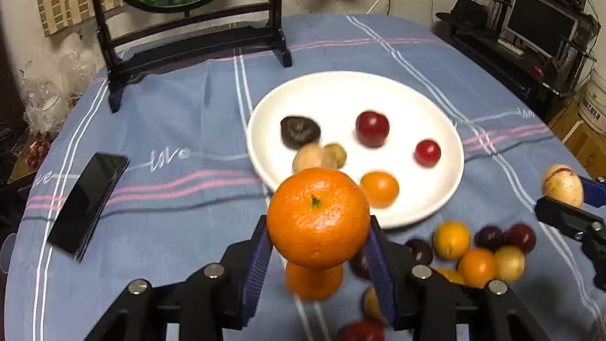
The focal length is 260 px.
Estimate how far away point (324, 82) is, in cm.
37.6
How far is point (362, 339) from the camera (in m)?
0.152
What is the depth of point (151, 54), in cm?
40.4
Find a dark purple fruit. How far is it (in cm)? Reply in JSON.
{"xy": [489, 239], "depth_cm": 21.3}
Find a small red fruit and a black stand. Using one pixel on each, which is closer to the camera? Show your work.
Small red fruit: at (427, 151), depth ≈ 28.2 cm
Black stand: at (122, 72), depth ≈ 39.0 cm
Depths: 28.2 < 39.0
Closer to the camera: small red fruit
